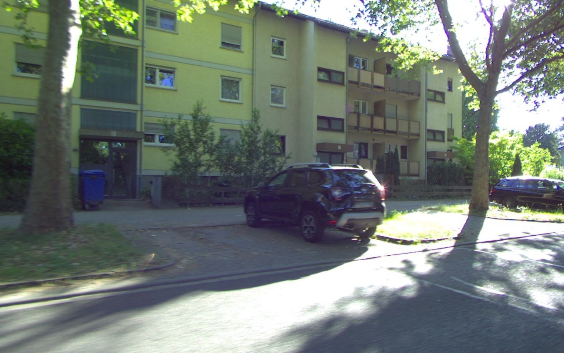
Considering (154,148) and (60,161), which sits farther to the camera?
(154,148)

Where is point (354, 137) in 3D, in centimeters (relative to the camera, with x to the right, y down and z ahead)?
(481, -253, 2538)

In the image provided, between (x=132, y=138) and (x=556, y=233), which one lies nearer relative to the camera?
(x=556, y=233)

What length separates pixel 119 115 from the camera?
1618 cm

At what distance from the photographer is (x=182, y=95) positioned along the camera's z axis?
746 inches

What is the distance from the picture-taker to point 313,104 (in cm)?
2182

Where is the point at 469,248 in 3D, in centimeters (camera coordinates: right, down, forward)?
(375, 138, 777)

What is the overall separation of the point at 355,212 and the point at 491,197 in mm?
13245

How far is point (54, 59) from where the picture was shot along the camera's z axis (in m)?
7.36

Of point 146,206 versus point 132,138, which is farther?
point 132,138

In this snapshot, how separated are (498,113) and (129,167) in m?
49.2

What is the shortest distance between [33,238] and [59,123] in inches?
86.9

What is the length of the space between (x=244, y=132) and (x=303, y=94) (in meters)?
5.13

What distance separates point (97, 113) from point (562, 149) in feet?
250

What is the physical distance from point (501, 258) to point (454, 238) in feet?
6.44

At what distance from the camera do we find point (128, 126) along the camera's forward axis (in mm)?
16315

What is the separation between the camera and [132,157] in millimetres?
16438

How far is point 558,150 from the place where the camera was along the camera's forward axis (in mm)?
67720

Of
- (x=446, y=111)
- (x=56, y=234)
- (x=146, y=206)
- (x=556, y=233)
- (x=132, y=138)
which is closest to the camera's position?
(x=56, y=234)

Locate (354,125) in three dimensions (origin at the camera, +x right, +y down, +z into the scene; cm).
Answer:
(510, -342, 2678)

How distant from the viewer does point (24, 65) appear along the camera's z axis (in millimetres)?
18334

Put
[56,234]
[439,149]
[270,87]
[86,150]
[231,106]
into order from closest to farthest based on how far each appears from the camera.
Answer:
[56,234] < [86,150] < [231,106] < [270,87] < [439,149]

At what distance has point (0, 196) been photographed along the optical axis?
1092cm
